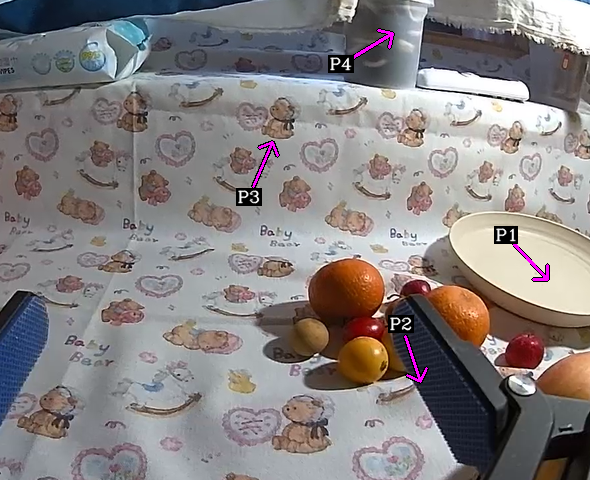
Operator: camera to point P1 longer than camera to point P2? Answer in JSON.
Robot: {"answer": true}
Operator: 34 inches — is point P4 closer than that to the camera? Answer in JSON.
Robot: {"answer": true}
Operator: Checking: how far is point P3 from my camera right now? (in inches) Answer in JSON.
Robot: {"answer_in": 14}
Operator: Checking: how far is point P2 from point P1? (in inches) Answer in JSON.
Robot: {"answer_in": 12}
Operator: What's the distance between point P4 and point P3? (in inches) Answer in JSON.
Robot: {"answer_in": 6}
